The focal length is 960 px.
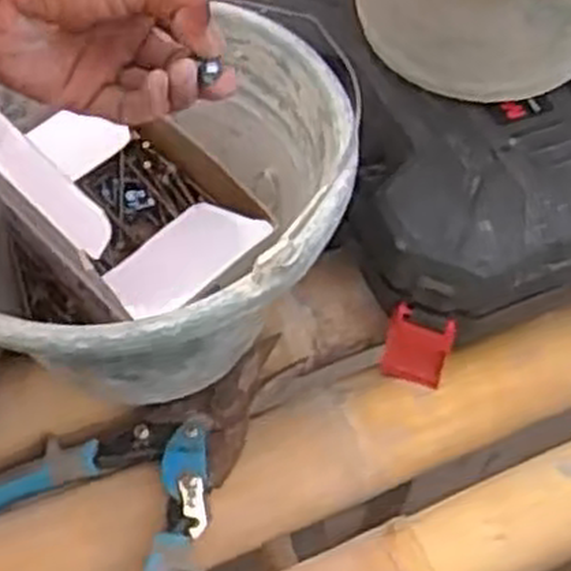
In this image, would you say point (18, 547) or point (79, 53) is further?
point (18, 547)

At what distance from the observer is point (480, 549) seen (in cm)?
57.9

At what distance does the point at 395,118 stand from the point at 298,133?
0.083m

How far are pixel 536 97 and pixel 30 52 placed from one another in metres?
0.336

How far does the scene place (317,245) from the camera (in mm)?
473

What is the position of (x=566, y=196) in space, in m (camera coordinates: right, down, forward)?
(0.170, -0.055, 0.585)

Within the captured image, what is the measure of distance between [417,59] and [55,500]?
13.67 inches

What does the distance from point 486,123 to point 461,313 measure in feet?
0.423

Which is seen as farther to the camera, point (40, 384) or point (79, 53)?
point (40, 384)

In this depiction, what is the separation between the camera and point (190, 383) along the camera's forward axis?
0.579 m

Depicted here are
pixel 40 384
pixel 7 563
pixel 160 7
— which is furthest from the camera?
pixel 40 384

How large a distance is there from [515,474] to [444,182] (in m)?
0.186

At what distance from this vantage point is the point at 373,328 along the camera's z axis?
0.651 meters

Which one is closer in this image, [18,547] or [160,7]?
[160,7]

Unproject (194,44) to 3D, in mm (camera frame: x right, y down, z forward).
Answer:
(-44, -118, 458)

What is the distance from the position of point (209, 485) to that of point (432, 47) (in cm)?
29.2

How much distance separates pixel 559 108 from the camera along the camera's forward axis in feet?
2.041

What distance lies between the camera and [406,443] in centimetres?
61.0

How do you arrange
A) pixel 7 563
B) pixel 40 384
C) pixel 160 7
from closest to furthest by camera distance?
1. pixel 160 7
2. pixel 7 563
3. pixel 40 384

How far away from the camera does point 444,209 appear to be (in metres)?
0.572

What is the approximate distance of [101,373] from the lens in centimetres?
53.3

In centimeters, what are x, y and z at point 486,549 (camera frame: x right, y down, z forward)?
(11.7, 15.2, 57.8)

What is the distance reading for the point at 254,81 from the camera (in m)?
0.598
